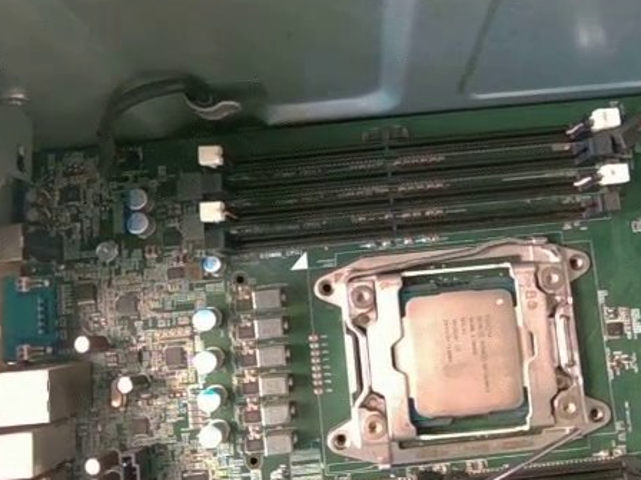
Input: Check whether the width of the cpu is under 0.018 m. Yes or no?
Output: no
